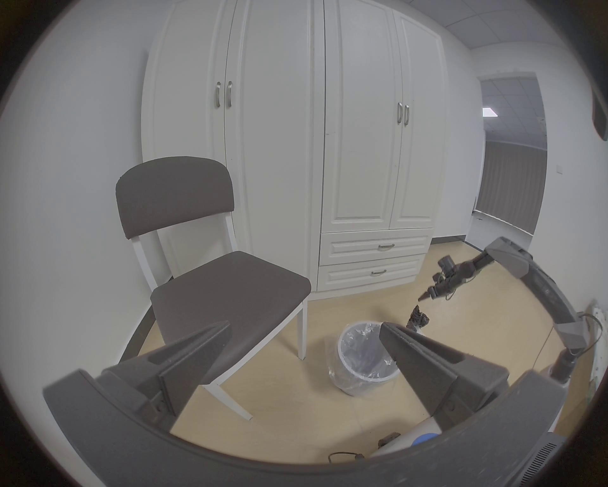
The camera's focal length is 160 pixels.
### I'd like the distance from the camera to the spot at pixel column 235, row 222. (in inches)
It's roughly 27.1 in from the lens.

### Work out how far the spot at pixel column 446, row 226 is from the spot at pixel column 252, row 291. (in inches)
Close to 91.4 in.

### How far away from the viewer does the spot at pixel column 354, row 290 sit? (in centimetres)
About 100.6 cm from the camera.

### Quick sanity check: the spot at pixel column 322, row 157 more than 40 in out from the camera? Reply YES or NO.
NO

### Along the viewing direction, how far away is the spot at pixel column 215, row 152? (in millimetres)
It's roughly 549 mm from the lens.

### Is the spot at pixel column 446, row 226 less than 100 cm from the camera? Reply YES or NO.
NO

